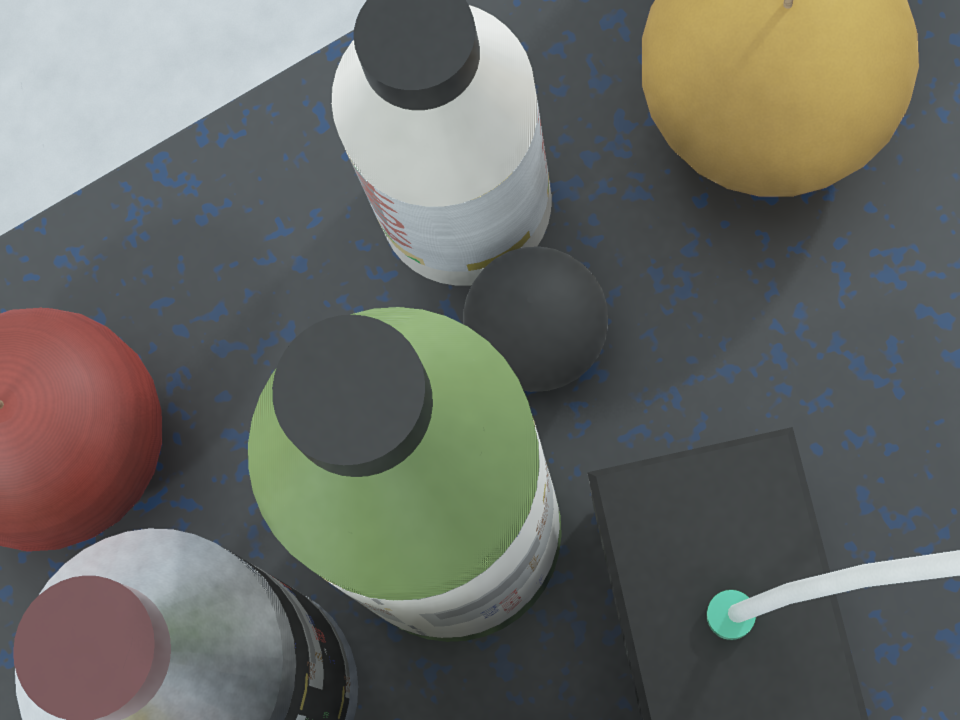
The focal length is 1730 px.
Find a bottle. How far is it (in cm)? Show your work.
Position in the image: (443, 134)
Edges: (347, 153), (540, 123)
Span in pixels = √((540 − 347)² + (153 − 123)²) = 195 px
Real span ≈ 5.3 cm
Depth = focal length × real span ÷ span in pixels = 1730 × 5.3 ÷ 195 = 47.0 cm
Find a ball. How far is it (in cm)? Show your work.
Position in the image: (539, 315)
Edges: (493, 261), (589, 367)
Span in pixels = √((589 − 493)² + (367 − 261)²) = 143 px
Real span ≈ 4.1 cm
Depth = focal length × real span ÷ span in pixels = 1730 × 4.1 ÷ 143 = 49.6 cm
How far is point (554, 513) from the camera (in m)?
0.474
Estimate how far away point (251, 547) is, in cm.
52.4
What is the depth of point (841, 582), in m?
0.382
